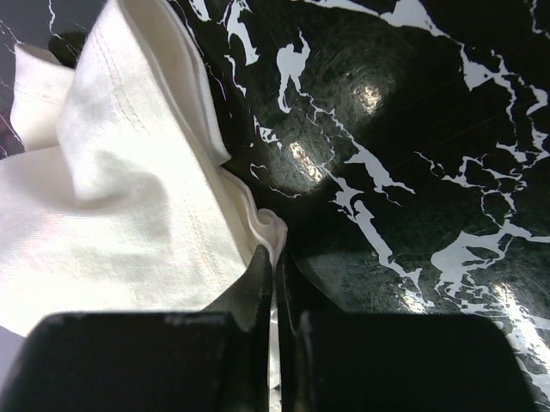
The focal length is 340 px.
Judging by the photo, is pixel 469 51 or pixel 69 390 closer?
pixel 69 390

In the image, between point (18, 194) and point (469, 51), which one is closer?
point (469, 51)

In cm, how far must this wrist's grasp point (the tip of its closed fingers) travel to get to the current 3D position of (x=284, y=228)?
1.7

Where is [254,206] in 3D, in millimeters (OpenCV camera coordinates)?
(-9, -1, 133)

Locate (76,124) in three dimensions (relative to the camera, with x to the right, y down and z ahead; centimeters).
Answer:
(-7.2, -3.0, 11.9)

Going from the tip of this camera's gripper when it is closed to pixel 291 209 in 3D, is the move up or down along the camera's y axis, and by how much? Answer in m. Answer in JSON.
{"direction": "up", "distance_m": 0.019}

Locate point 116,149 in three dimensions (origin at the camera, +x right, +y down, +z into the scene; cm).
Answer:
(-5.6, -2.1, 11.6)

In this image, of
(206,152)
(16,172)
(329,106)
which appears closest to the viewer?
(329,106)

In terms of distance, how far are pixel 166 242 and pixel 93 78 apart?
63 millimetres

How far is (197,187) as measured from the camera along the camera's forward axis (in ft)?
0.392

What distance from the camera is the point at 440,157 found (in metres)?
0.090

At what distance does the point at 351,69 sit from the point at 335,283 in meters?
0.089

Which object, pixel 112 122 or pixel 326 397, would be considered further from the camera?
pixel 112 122

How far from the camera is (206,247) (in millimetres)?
132

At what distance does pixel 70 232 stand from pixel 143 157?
46mm

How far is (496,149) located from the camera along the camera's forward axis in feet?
0.268

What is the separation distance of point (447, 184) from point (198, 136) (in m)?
0.079

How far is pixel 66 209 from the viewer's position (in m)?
0.129

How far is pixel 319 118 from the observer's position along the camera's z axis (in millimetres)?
102

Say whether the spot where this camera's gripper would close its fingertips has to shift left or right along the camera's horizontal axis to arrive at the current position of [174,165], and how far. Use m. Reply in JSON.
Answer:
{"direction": "left", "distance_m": 0.034}

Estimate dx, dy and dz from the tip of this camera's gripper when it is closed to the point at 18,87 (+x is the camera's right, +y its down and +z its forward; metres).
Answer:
(-0.116, -0.075, 0.002)

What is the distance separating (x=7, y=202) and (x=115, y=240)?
47mm

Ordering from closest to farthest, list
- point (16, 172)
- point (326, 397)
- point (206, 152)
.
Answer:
1. point (326, 397)
2. point (206, 152)
3. point (16, 172)

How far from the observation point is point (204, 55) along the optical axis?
0.111m

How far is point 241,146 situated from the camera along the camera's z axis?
126 millimetres

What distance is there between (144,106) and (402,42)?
0.077 meters

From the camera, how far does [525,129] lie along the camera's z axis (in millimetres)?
76
